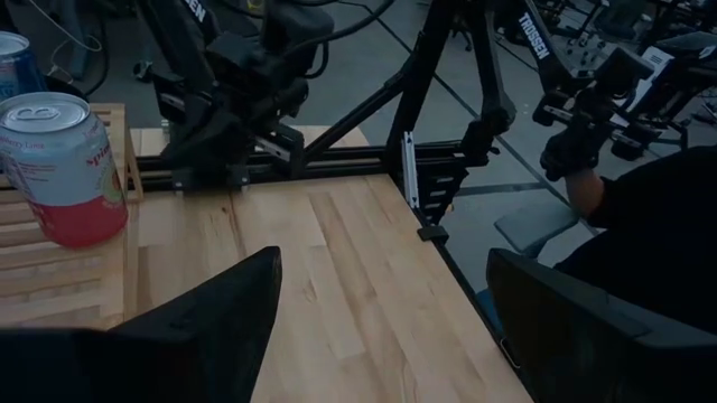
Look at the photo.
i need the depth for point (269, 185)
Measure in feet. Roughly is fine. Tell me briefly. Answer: Along the camera's viewing axis, point (269, 185) is 2 ft out.
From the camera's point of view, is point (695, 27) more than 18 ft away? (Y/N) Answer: N
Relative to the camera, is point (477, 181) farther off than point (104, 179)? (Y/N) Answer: Y
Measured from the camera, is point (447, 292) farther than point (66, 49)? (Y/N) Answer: N
